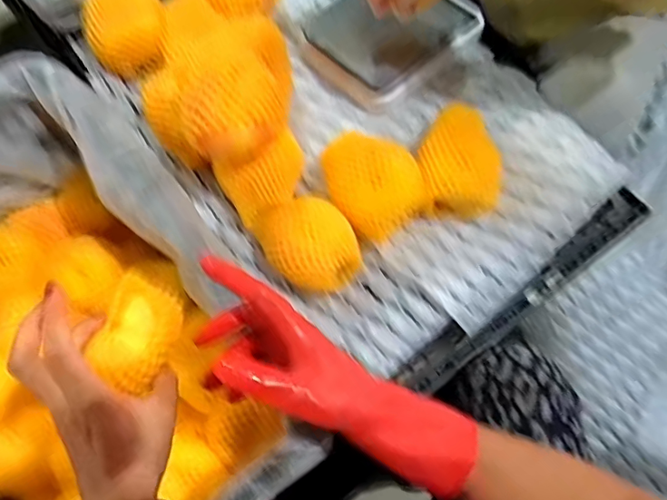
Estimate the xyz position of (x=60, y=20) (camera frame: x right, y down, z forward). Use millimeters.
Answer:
(-343, -287, 628)

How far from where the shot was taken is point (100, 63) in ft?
2.018

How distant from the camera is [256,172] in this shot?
51.4 cm

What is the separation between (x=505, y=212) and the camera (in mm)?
549

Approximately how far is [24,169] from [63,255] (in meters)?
0.124

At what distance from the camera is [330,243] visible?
1.589 ft

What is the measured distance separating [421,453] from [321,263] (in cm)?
18.8

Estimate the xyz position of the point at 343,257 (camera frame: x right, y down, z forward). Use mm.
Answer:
(8, 7, 489)

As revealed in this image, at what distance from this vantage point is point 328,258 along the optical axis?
0.478m

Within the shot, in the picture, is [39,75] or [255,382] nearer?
[255,382]

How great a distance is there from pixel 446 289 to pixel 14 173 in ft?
1.702

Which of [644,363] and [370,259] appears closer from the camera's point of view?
[370,259]

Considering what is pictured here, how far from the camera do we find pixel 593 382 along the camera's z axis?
0.820 m

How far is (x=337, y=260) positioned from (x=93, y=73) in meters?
0.398

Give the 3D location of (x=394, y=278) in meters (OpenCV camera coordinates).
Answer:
(0.060, 0.028, 0.525)

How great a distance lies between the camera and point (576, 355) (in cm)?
82.8

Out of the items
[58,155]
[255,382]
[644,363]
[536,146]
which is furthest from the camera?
[644,363]

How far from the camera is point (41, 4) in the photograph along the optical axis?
61.6 cm

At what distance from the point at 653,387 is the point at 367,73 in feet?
2.098

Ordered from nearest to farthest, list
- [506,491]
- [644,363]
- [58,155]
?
1. [506,491]
2. [58,155]
3. [644,363]

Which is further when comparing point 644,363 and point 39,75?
point 644,363

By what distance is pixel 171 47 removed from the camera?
58.8cm

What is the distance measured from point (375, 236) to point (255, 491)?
25.2cm
